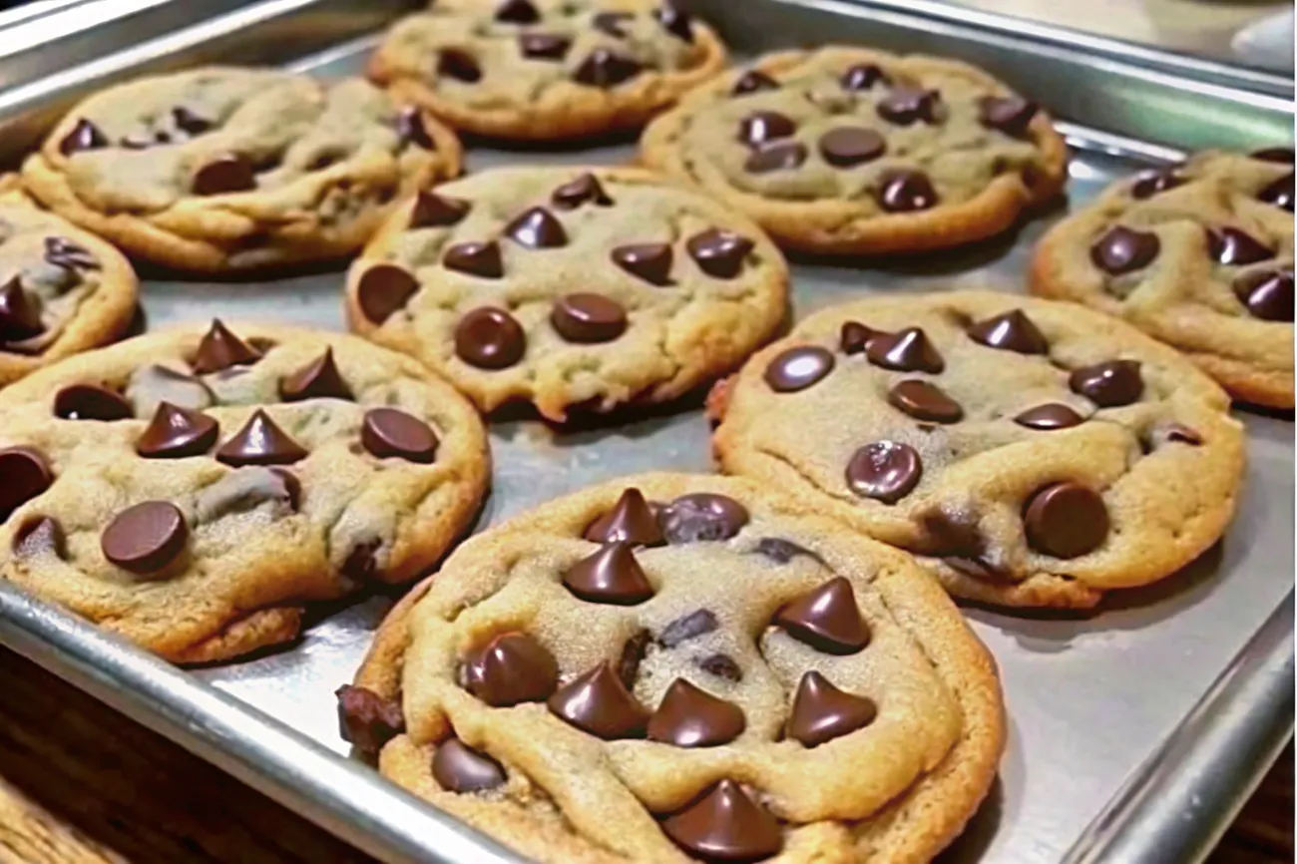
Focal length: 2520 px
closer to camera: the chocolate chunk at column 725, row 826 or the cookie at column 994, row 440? chocolate chunk
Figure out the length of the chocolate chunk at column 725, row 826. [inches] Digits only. 0.6
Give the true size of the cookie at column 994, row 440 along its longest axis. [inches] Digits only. 3.3
